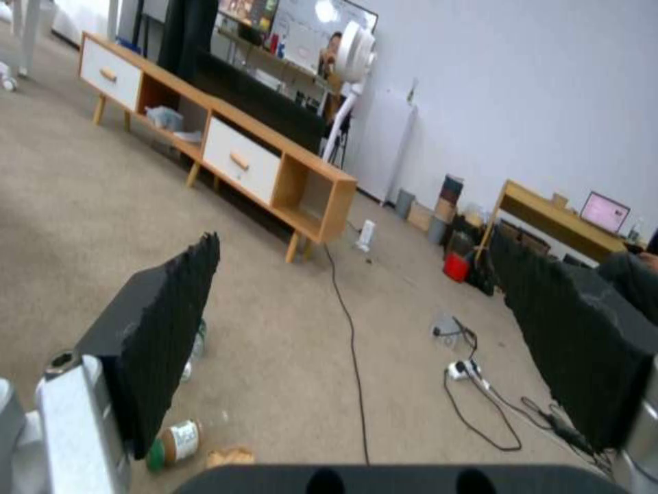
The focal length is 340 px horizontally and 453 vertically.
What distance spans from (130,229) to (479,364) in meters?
1.62

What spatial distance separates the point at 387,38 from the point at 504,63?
142.7cm

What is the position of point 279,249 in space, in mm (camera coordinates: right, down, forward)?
(-261, 0, 1704)

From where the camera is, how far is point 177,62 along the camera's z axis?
2.46 m

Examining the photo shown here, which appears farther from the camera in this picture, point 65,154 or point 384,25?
point 384,25

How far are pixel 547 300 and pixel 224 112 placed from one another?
179.5 cm

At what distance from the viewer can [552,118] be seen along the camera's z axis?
3796 millimetres

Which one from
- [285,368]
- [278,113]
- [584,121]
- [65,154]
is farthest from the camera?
[584,121]

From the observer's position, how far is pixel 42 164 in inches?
52.49

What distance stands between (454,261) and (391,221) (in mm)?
990

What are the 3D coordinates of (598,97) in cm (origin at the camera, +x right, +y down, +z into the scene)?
(294.6, -125.7, 363.5)

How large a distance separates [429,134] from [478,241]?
4.595ft

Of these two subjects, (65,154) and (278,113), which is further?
(278,113)

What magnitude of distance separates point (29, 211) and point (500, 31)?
4461mm

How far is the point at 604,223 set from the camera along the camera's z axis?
9.527ft

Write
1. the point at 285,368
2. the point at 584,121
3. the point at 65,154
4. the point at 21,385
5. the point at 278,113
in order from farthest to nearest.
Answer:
the point at 584,121, the point at 278,113, the point at 65,154, the point at 285,368, the point at 21,385

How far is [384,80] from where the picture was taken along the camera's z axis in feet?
14.30

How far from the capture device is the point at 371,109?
167.12 inches

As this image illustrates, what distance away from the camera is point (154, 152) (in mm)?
2058

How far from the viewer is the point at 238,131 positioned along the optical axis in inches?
66.75

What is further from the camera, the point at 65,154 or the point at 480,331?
the point at 480,331

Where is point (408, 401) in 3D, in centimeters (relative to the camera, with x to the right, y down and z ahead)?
(26.8, 39.2, 114.8)

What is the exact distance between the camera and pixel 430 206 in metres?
4.35
